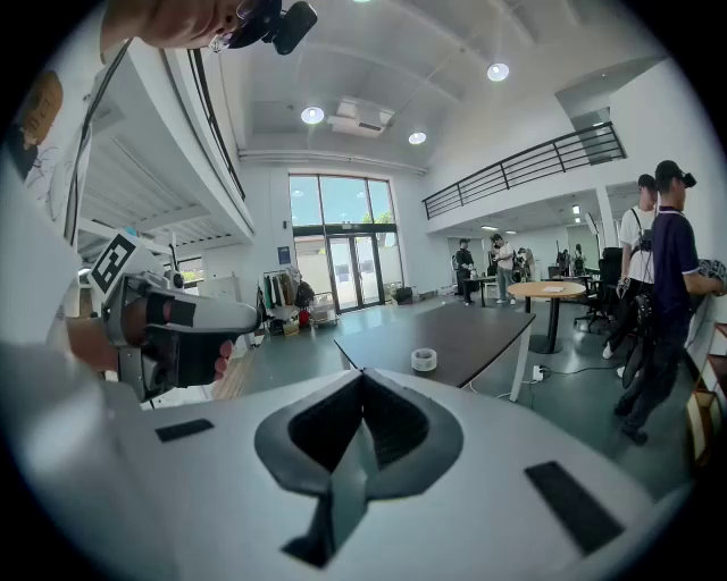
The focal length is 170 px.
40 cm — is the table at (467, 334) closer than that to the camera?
nope
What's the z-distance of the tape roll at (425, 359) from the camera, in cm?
The depth is 67.4 cm.
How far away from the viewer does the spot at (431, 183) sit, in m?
I'd say 5.727 m.
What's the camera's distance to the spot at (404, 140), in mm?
I'd estimate 4857 mm.
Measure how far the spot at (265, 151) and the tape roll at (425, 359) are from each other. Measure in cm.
Close to 577.4 cm.
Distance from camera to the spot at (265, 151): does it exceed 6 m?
nope
